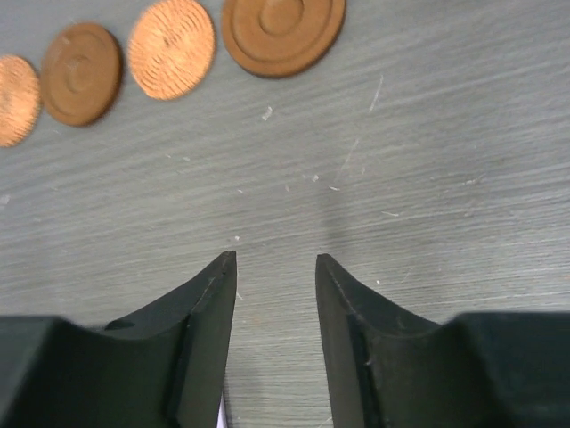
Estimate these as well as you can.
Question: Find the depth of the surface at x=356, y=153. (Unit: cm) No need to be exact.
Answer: That's 28 cm.

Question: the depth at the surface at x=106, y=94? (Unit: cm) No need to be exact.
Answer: I'd estimate 35 cm.

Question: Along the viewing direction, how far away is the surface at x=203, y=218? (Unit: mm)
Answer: The depth is 322 mm.

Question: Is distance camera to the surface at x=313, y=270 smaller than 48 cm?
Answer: yes

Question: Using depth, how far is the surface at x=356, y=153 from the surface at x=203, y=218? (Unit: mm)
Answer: They're about 148 mm apart.

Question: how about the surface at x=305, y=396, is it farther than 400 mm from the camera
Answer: no

